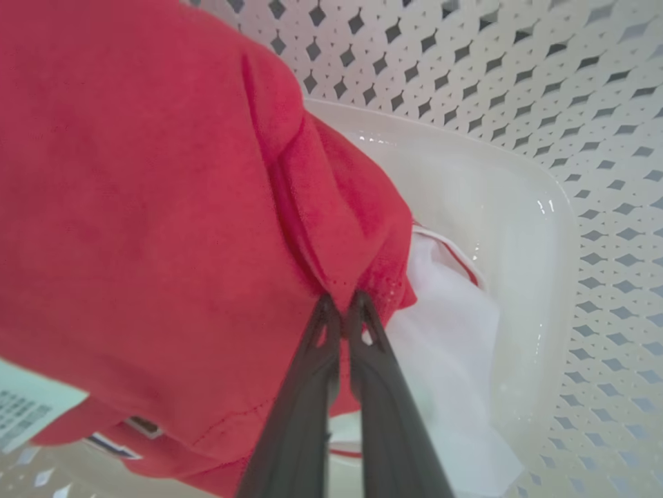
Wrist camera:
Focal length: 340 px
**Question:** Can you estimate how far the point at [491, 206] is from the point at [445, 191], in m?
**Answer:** 0.019 m.

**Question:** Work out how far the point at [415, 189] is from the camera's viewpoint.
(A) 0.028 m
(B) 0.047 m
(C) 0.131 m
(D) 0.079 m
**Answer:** C

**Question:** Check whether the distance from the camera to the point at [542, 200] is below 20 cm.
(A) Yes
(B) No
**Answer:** A

